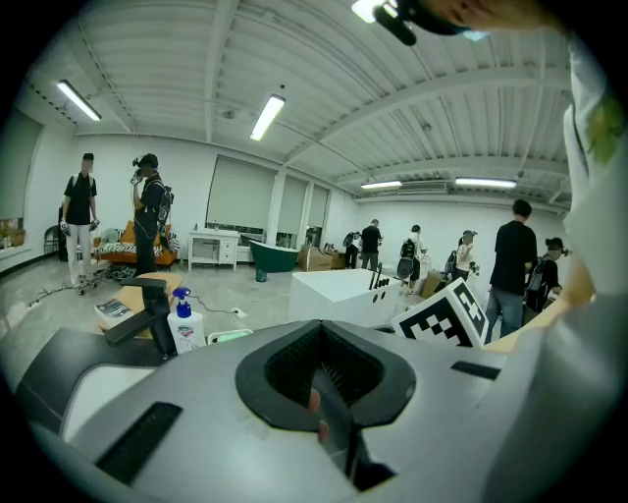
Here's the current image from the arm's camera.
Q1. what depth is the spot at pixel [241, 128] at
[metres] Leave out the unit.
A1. 2.186

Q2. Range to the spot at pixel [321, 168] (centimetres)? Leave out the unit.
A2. 379.6

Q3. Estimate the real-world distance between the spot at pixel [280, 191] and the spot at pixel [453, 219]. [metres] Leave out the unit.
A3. 4.599

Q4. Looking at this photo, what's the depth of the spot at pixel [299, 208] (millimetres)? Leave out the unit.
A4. 4228

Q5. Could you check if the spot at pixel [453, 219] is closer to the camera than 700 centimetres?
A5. yes

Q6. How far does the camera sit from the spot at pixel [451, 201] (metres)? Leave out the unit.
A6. 2.958

